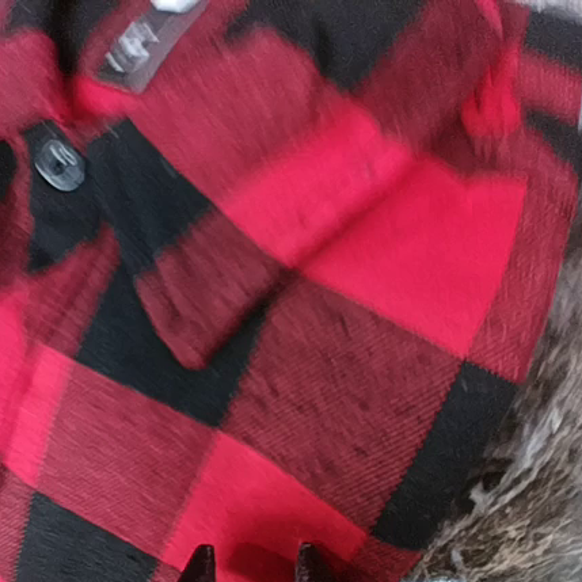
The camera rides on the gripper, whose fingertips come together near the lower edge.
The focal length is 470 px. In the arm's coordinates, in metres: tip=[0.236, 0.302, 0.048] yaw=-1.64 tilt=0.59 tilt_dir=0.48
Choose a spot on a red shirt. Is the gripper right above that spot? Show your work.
Red shirt: pixel (225, 305)
Where the gripper would land: (255, 562)
Error right in the picture ≈ -0.004 m
Error up in the picture ≈ 0.056 m
Picture right, in the arm's axes = (cos(yaw), sin(yaw)) = (cos(-1.64), sin(-1.64)) = (-0.069, -0.998)
Picture up, in the arm's axes = (-sin(yaw), cos(yaw)) = (0.998, -0.069)
Move = error right × picture right + error up × picture up = -0.004 × (-0.069, -0.998) + 0.056 × (0.998, -0.069) = (0.056, 0.000) m
Goal = tip + move = (0.236, 0.302) + (0.056, 0.000) = (0.292, 0.302) m
Length of the move = √(0.056² + 0.000²) = 0.056 m
Lined up (within 0.02 m)? 0.056 ≥ 0.02, so no
